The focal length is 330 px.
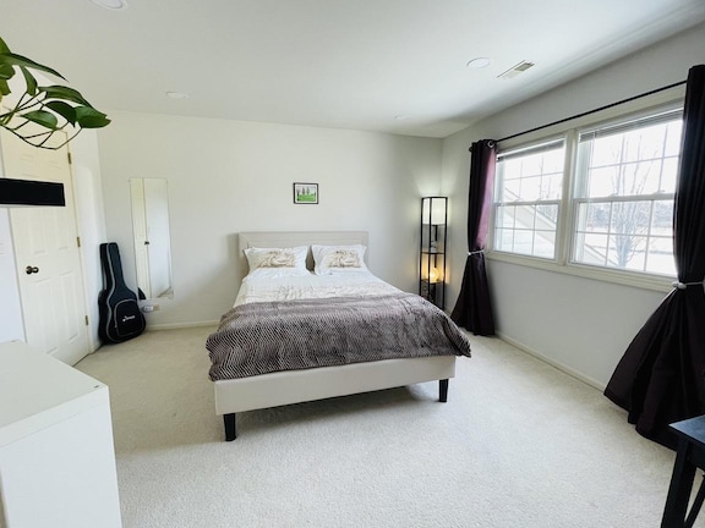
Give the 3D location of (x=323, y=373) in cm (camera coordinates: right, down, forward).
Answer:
(-18, 71, 216)

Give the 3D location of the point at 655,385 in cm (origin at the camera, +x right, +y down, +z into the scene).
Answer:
(186, 75, 197)

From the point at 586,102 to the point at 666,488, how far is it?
8.60ft

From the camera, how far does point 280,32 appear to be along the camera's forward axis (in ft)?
6.73

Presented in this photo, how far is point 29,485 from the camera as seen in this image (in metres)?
0.78

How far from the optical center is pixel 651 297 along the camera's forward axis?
7.16 ft

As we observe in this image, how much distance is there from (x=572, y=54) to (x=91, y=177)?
177 inches

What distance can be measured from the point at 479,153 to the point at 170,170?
3.53 meters

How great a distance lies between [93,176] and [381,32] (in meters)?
3.34

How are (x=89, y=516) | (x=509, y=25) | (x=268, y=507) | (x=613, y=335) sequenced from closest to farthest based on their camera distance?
(x=89, y=516)
(x=268, y=507)
(x=509, y=25)
(x=613, y=335)

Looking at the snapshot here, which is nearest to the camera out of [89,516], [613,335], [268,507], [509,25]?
[89,516]

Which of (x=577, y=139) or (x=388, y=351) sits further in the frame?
(x=577, y=139)

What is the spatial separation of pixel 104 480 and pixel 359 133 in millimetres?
4193

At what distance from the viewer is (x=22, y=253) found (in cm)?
245

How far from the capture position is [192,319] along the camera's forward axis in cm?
412

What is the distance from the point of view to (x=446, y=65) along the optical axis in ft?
8.01

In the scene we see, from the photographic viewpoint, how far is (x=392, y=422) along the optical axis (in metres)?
2.21

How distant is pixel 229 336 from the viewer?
2.04m

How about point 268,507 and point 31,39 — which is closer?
point 268,507

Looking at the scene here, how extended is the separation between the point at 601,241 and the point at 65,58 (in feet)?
14.1

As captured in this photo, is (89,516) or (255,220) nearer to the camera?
(89,516)

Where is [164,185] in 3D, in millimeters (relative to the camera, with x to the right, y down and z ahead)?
(-2166, -920, 3830)

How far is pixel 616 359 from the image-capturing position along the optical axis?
2420 millimetres
